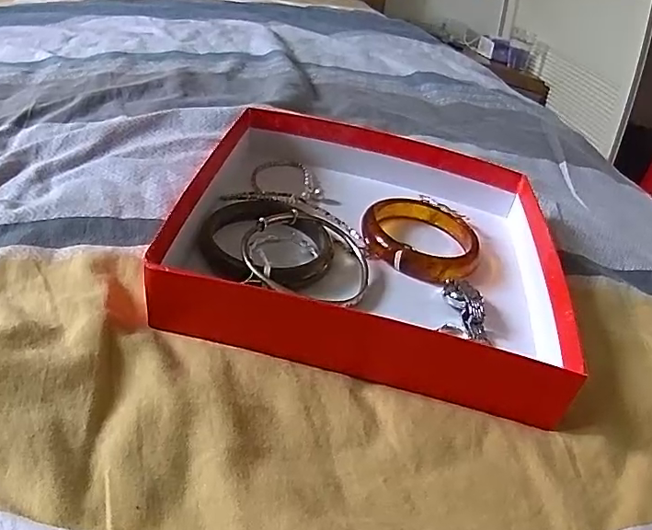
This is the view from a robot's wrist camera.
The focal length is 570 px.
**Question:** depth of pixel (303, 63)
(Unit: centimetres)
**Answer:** 70.8 centimetres

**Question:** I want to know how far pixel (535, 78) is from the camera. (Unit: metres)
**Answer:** 1.749 metres

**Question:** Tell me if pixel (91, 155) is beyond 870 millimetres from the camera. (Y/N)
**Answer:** N

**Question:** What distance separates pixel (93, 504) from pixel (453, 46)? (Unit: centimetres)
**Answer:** 194.0 centimetres

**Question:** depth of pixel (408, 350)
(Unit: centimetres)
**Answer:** 23.7 centimetres

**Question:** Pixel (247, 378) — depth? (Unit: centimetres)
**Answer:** 23.4 centimetres

